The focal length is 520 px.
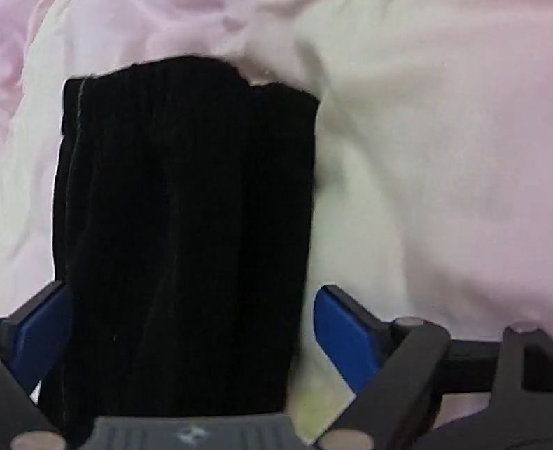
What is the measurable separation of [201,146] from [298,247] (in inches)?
1.55

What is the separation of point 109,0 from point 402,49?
0.767ft

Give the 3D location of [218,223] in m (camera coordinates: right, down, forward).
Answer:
(-0.016, 0.000, 0.143)

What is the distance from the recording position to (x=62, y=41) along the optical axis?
14.47 inches

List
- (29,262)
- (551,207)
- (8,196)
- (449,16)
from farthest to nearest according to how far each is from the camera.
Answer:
1. (8,196)
2. (29,262)
3. (449,16)
4. (551,207)

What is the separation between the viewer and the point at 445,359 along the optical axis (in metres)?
0.09

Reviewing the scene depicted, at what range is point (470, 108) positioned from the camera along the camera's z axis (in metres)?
0.12

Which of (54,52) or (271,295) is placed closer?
(271,295)

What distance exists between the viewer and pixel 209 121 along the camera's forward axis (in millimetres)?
145

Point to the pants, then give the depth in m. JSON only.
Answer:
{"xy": [187, 230], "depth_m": 0.141}

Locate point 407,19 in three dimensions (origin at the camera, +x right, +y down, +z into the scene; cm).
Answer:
(3.8, -5.6, 13.5)

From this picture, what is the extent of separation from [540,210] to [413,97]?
4.5 centimetres

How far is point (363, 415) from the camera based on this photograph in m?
0.07

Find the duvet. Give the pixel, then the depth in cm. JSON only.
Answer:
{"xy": [481, 13], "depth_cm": 11.9}

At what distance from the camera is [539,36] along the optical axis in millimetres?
108

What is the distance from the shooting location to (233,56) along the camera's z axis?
0.680 feet

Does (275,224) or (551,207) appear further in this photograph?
(275,224)

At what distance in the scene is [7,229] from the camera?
0.41 m
